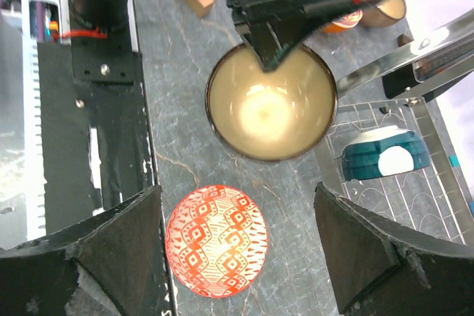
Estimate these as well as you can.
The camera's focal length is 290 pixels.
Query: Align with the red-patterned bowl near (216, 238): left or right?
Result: Left
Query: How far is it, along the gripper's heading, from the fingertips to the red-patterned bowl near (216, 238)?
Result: 6.4cm
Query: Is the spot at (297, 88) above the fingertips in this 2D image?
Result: Yes
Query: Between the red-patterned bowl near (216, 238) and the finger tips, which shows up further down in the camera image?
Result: The red-patterned bowl near (216, 238)
